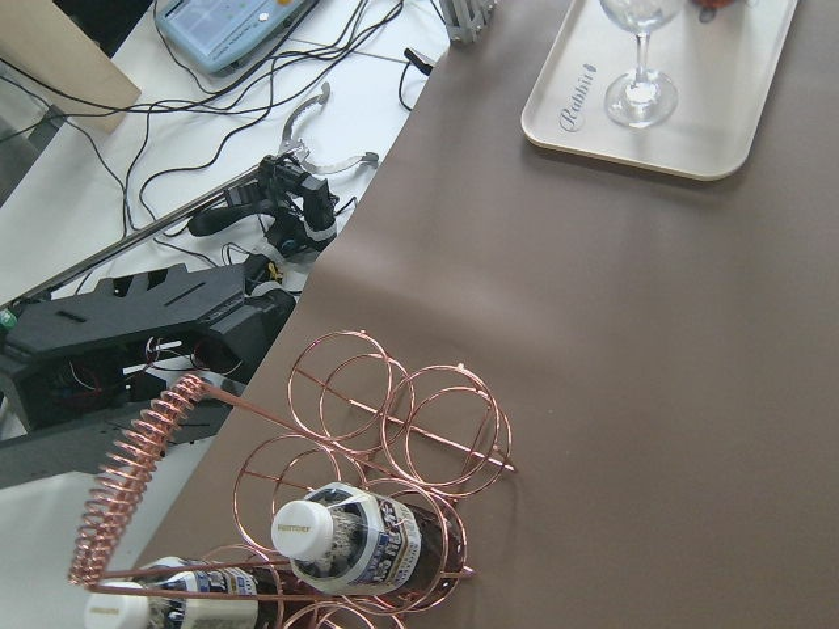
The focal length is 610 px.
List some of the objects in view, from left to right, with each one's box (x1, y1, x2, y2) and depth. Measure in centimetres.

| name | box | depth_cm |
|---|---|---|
| copper wire bottle rack | [68, 332, 515, 629] | 54.6 |
| bottle with white cap | [271, 482, 443, 595] | 34.0 |
| beige serving tray | [522, 0, 797, 180] | 60.8 |
| clear wine glass | [600, 0, 686, 128] | 61.6 |

